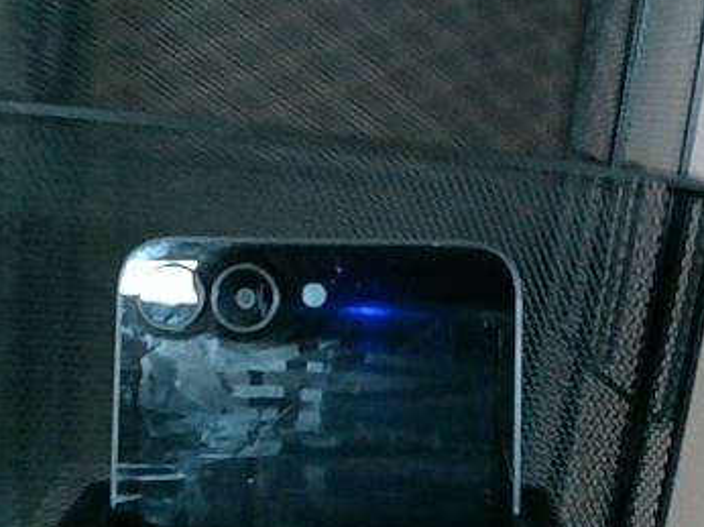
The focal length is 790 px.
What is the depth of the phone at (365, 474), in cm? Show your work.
Physical size ≈ 7.5 cm
Edges: (113, 471), (518, 477)
Size in pixels = √((518 - 113)² + (477 - 471)²) = 405 px
Depth = focal length × physical size / size in pixels = 790 × 7.5 / 405 = 14.6 cm
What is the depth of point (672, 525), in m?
0.44
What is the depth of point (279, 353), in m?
0.15
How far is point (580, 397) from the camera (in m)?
0.34
